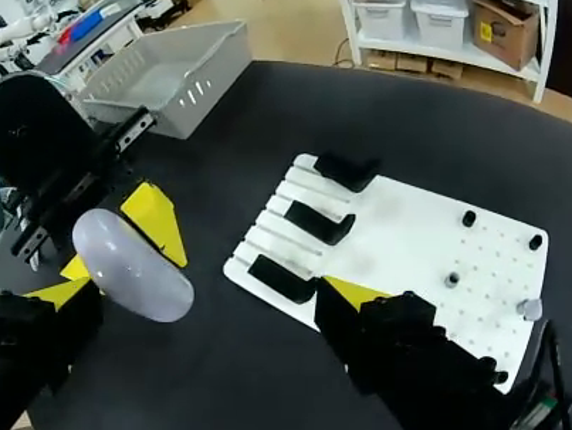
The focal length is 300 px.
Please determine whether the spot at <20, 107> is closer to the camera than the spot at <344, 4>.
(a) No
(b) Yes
(b)
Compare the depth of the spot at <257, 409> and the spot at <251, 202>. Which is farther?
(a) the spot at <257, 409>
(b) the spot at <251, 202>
(b)
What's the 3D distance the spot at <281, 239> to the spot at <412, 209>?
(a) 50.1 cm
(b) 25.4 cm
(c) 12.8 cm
(c)
